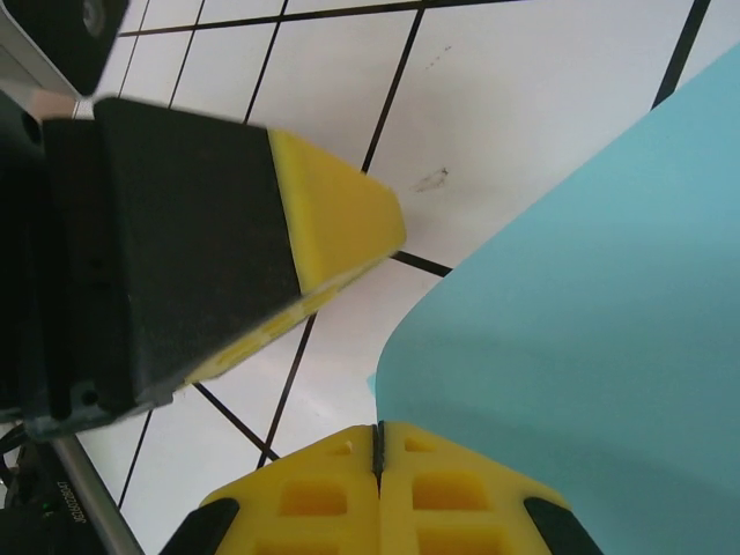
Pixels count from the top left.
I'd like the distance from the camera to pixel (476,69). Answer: The distance from the camera to pixel (476,69) is 16 cm.
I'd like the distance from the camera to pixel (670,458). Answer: The distance from the camera to pixel (670,458) is 11 cm.
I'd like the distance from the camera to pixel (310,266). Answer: The distance from the camera to pixel (310,266) is 9 cm.
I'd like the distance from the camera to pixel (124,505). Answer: The distance from the camera to pixel (124,505) is 27 cm.
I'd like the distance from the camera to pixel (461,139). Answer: The distance from the camera to pixel (461,139) is 16 cm.
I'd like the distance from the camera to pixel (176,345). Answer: The distance from the camera to pixel (176,345) is 8 cm.
